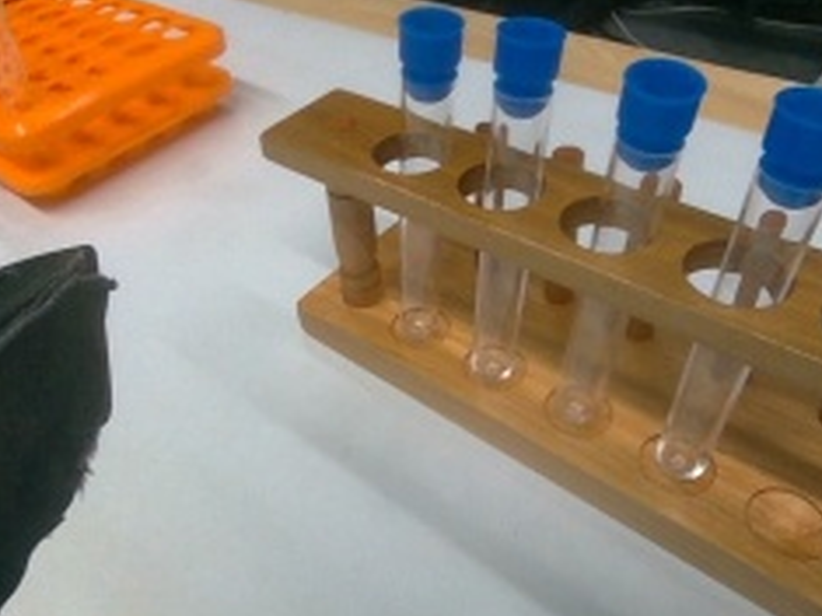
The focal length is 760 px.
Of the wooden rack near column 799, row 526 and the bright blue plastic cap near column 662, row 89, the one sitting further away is the wooden rack.
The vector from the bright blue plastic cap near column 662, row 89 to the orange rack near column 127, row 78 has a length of 28 centimeters.
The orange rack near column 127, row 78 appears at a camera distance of 36 centimeters.
